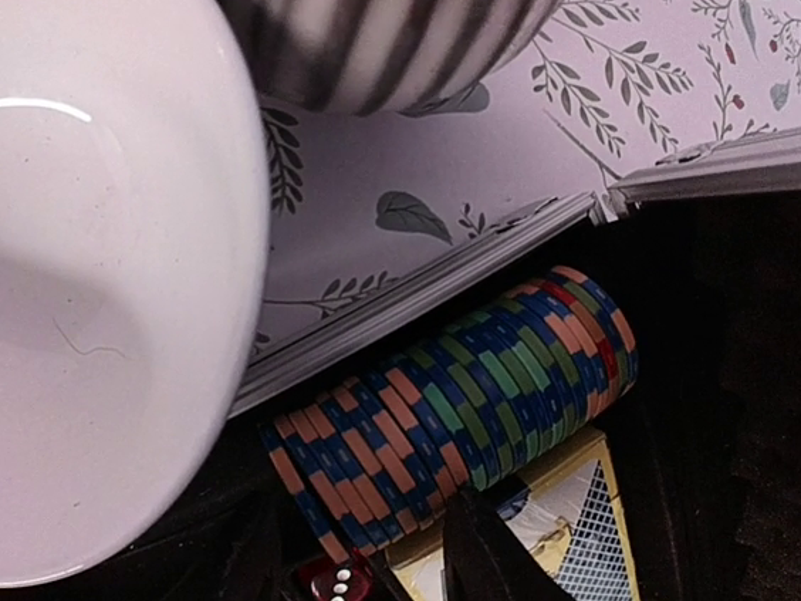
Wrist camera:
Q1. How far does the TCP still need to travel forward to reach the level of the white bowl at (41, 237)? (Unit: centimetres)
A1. 3.2 centimetres

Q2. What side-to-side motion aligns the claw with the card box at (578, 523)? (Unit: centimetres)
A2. right: 6.1 centimetres

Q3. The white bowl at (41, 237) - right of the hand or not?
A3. no

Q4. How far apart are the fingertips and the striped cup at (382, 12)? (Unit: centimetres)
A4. 9.3 centimetres

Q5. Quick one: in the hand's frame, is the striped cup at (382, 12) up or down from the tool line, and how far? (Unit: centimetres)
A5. up: 9.3 centimetres

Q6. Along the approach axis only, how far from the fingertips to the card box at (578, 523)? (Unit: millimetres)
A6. 7 millimetres

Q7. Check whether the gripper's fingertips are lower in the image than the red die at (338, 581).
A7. no

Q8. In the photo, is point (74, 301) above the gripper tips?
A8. yes

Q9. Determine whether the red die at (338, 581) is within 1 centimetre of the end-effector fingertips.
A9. no

